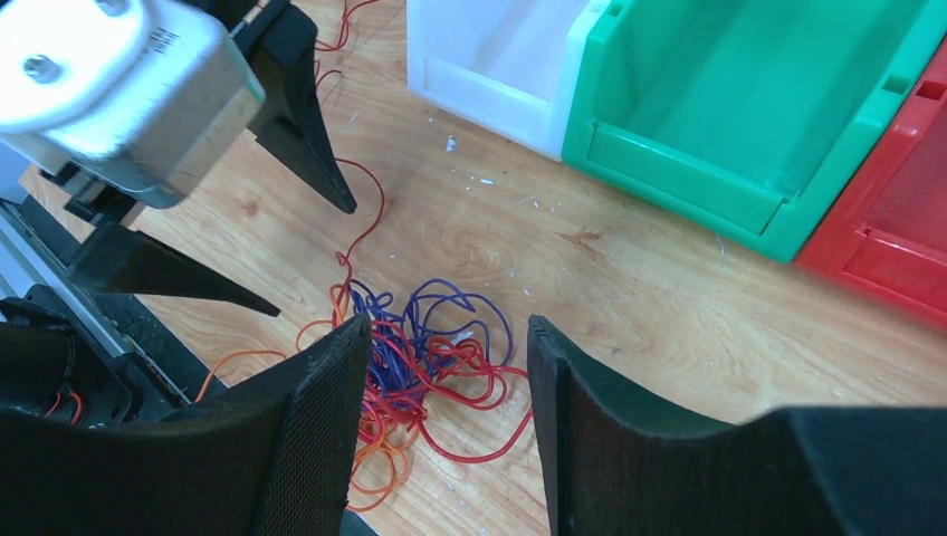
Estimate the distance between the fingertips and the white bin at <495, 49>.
Approximately 25.4 centimetres.
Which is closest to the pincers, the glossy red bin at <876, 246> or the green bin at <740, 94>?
The glossy red bin.
